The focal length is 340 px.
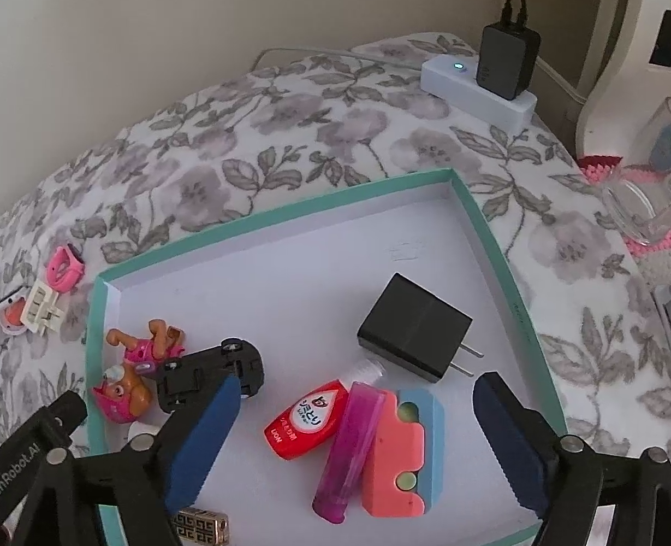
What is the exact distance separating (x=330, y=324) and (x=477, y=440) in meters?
0.114

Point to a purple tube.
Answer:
(348, 448)

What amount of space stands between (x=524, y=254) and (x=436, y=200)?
75mm

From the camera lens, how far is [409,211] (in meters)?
0.235

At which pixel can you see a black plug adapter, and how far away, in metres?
(414, 328), 0.171 metres

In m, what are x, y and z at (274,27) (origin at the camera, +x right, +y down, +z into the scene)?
(-0.085, -0.327, 0.355)

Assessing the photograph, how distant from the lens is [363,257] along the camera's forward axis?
225 mm

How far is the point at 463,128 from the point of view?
273mm

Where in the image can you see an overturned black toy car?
(207, 365)

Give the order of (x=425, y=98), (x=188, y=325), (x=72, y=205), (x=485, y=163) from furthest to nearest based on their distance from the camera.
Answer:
(x=72, y=205) → (x=425, y=98) → (x=485, y=163) → (x=188, y=325)

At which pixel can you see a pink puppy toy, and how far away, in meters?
[130,377], 0.184 meters

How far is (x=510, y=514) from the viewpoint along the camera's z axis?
0.442 feet

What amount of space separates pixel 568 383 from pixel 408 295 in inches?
4.72

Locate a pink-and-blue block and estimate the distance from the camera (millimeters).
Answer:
[405,459], 147 millimeters

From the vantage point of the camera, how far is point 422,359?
16.4cm

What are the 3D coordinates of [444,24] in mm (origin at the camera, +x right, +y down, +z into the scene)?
(154, -368, 376)

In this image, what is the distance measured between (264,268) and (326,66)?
277 millimetres

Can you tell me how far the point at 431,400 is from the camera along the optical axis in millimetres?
160

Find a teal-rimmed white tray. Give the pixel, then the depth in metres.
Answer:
(488, 242), 0.191 metres

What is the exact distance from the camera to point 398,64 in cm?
33.0

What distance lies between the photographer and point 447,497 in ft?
0.487

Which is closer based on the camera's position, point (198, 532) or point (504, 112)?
point (198, 532)

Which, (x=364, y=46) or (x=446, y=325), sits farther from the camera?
(x=364, y=46)
